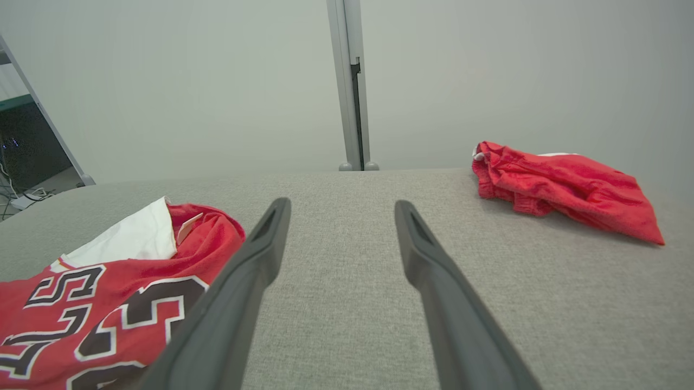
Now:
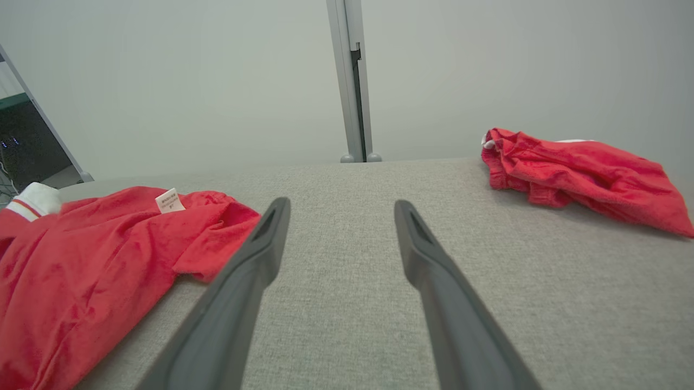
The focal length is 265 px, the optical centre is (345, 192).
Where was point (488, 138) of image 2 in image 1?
[478, 151]
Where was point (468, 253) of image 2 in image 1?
[457, 255]
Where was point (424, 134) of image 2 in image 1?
[419, 144]
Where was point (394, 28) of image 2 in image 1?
[393, 43]
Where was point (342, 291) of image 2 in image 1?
[342, 289]
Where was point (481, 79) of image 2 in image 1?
[474, 93]
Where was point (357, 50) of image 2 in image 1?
[356, 64]
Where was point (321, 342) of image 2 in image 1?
[323, 333]
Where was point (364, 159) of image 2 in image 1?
[362, 167]
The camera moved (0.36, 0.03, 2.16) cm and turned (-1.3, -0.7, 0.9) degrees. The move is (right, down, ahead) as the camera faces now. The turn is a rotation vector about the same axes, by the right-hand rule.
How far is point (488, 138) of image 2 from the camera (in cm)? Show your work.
Same point in image 1: (478, 151)
Lens distortion: small
Corrected for the turn = (478, 151) rotated by (1.3, 0.7, -0.9) degrees = (482, 142)
Shift in x = 482 − 488 = -6 px, too small to triangulate
Depth ≈ 34.7 cm
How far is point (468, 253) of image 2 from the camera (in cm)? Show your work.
Same point in image 1: (457, 255)
Lens distortion: small
Corrected for the turn = (457, 255) rotated by (1.3, 0.7, -0.9) degrees = (461, 247)
Shift in x = 461 − 468 = -7 px, too small to triangulate
Depth ≈ 21.7 cm
